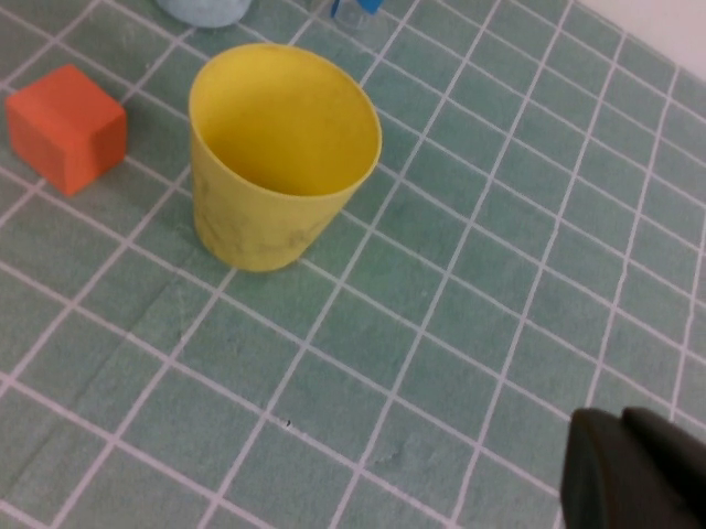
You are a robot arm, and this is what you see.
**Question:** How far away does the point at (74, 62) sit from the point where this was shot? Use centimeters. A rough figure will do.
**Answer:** About 36 centimeters.

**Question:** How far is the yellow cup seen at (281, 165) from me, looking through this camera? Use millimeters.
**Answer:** About 342 millimeters.

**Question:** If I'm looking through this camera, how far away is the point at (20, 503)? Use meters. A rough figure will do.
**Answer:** About 0.26 meters.

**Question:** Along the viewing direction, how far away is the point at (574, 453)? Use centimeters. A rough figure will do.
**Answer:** About 11 centimeters.

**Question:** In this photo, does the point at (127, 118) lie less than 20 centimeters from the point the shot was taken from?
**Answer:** No.

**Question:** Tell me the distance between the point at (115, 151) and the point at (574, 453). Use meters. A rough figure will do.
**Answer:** About 0.28 meters.

